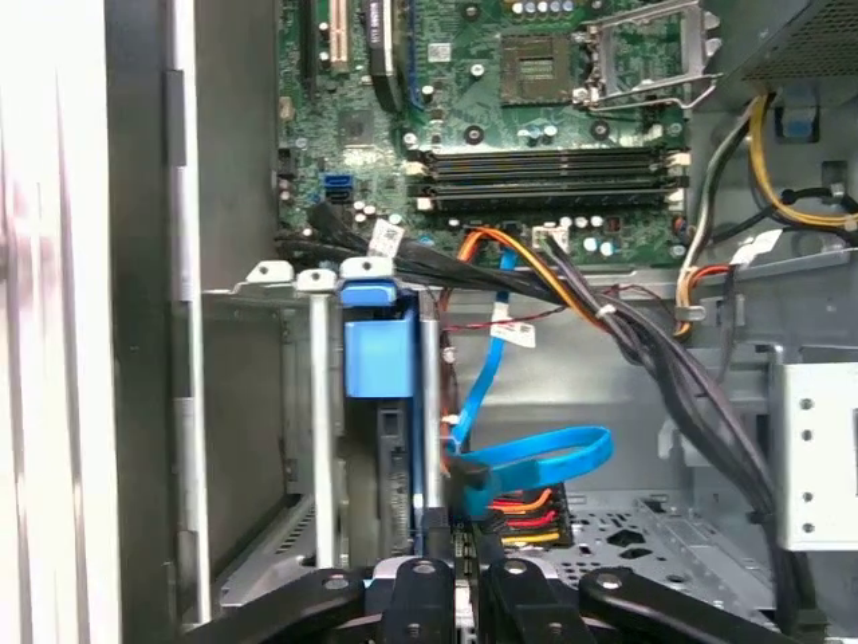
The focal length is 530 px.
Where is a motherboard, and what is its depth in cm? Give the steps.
Location: (439, 117)
Edges: (279, 133), (685, 133)
Size in the image = 685 − 279 = 406 px
Real size ≈ 24.3 cm
Distance = focal length × real size ÷ size in the image = 530 × 24.3 ÷ 406 = 31.7 cm
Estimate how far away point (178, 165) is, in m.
0.174
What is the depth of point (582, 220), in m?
0.305
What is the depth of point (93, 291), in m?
0.353
